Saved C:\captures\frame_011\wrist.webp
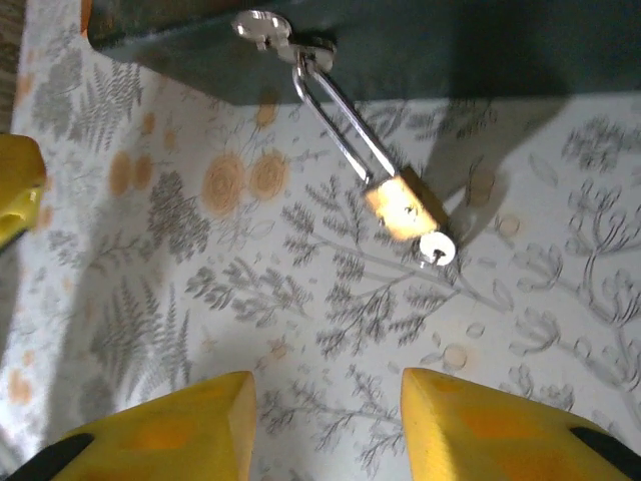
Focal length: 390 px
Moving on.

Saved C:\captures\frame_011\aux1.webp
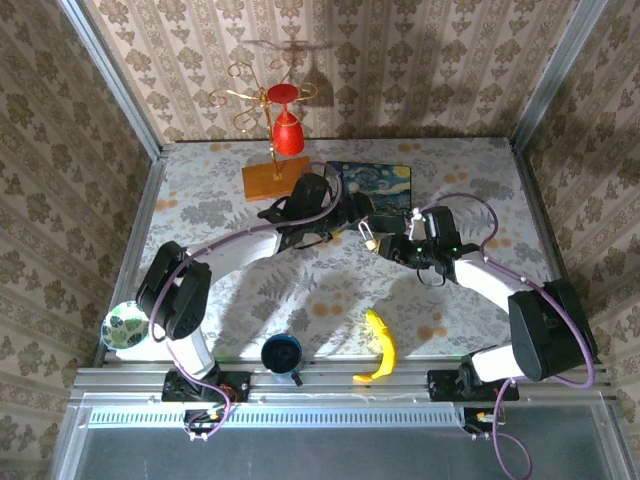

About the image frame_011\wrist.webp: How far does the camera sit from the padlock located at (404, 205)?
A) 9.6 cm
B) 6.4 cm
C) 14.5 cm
C)
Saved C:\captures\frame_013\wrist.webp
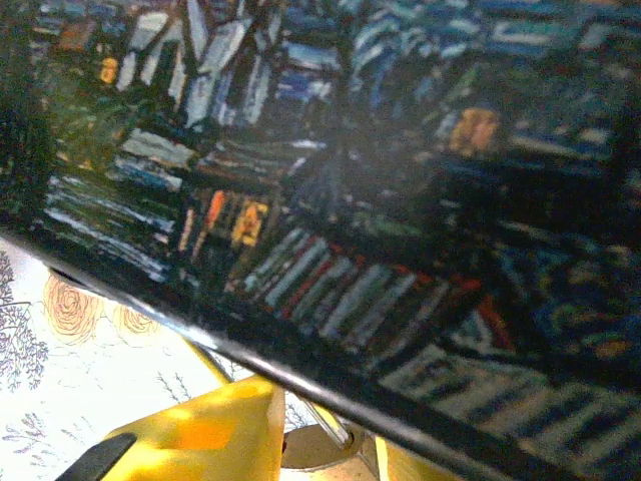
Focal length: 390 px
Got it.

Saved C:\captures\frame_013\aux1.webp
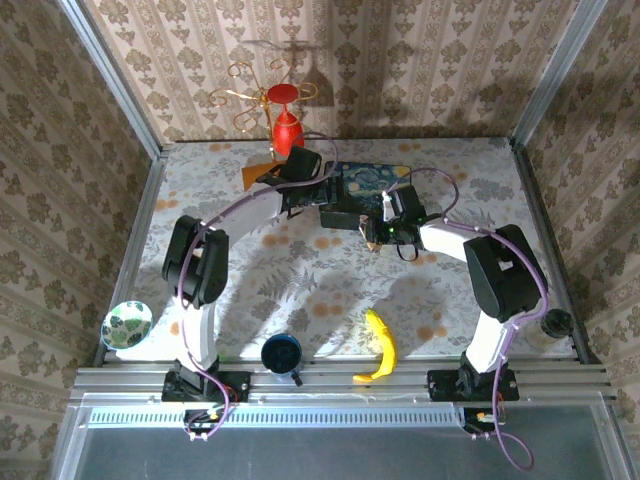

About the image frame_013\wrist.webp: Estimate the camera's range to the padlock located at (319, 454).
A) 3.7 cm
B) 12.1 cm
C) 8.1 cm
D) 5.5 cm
B)
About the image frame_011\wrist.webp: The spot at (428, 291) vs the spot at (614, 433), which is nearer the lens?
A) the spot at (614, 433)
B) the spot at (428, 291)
A)
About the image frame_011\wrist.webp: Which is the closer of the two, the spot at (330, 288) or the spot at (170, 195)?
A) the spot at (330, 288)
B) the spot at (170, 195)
A)
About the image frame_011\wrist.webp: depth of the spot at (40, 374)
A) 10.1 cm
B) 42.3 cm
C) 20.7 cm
B)
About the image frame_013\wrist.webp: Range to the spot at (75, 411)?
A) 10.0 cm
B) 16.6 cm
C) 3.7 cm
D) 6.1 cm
B)
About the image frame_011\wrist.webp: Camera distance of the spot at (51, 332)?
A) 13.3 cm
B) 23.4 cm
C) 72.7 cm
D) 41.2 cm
D)
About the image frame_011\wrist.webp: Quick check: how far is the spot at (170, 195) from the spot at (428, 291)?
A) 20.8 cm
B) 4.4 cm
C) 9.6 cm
A)
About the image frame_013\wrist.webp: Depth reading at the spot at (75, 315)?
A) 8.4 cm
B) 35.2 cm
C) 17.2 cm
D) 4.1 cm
C)
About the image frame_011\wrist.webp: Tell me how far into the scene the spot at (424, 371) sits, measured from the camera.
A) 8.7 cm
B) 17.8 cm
A)
